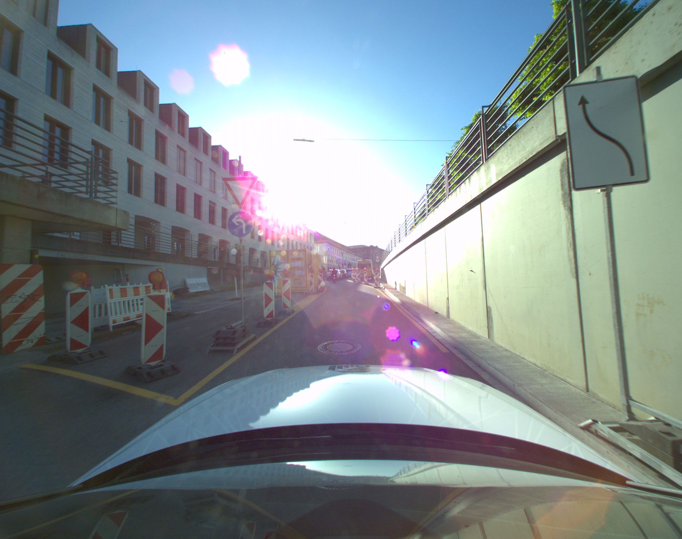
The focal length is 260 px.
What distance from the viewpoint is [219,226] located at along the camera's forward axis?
99.2ft

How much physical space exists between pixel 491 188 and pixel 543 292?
2.05 m

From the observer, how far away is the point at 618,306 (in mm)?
2412

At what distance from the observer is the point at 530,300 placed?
3.64 meters

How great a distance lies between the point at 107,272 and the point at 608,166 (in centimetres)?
1719

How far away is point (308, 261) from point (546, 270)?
46.9ft

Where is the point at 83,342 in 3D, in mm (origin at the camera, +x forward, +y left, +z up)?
(4612, 4734, -1326)

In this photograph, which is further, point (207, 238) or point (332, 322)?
point (207, 238)

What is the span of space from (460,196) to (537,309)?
3.00 m

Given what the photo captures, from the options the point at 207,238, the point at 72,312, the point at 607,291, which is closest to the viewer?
the point at 607,291

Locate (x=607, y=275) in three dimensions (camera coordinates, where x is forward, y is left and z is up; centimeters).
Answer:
(249, -256, -7)

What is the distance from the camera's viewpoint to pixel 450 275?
6649 millimetres

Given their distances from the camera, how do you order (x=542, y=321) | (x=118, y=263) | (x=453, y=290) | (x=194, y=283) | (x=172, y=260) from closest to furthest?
(x=542, y=321)
(x=453, y=290)
(x=118, y=263)
(x=172, y=260)
(x=194, y=283)

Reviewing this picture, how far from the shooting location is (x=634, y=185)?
218 cm

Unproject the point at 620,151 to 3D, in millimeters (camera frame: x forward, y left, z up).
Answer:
(2179, -2347, 981)

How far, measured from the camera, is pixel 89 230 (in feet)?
21.6

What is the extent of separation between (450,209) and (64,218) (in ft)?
28.1

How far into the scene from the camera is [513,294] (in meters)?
4.02

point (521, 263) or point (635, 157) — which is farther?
point (521, 263)

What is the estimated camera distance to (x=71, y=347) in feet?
14.1

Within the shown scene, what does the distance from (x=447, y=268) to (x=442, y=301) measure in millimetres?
1081

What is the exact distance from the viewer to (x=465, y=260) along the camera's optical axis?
5.72 metres

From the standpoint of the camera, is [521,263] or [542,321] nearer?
[542,321]
